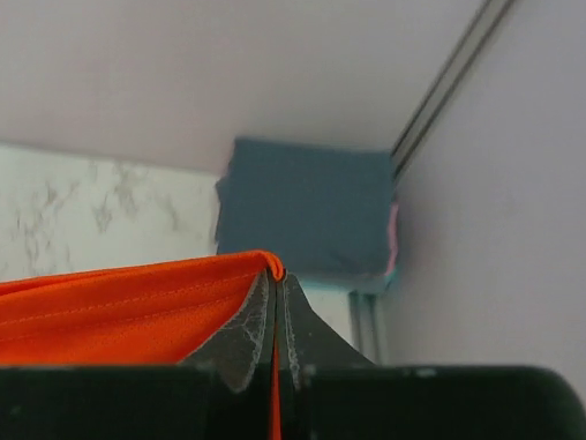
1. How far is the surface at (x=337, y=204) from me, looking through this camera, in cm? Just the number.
59.1
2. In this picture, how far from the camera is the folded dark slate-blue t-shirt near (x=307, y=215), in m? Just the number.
0.590
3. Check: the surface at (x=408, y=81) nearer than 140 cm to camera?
yes
